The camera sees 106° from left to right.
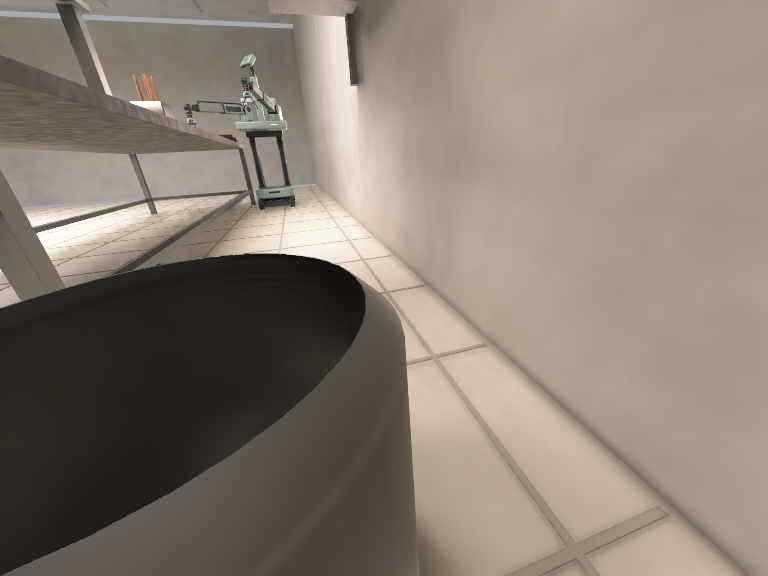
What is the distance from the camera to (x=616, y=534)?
45.5 cm

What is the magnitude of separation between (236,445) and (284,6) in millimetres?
2153

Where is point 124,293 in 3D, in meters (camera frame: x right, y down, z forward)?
(-0.344, 0.007, 0.386)

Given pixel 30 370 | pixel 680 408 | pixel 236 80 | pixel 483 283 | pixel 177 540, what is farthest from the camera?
pixel 236 80

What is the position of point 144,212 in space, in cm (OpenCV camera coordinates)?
(-361.1, -113.8, 438.9)

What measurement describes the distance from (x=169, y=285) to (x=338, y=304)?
24.2 centimetres

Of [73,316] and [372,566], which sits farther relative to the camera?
[73,316]

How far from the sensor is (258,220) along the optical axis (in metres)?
3.211

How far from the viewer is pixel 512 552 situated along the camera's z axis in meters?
0.445

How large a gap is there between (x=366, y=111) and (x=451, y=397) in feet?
6.046

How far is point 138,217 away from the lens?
3.943m

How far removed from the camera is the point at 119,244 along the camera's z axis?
251.7cm

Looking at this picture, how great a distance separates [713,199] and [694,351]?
8.41 inches

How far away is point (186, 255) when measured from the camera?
2.077 m

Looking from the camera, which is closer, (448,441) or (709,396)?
(709,396)

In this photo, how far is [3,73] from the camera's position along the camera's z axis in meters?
0.705

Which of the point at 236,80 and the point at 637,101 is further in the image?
the point at 236,80

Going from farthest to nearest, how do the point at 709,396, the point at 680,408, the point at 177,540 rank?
the point at 680,408 > the point at 709,396 > the point at 177,540

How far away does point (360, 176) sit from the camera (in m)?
2.364

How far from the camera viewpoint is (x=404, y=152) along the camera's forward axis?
1.370 metres

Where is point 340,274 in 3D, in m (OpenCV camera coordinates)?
(-0.059, -0.018, 0.394)

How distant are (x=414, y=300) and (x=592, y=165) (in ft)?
2.629

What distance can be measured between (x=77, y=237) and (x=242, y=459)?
162.72 inches
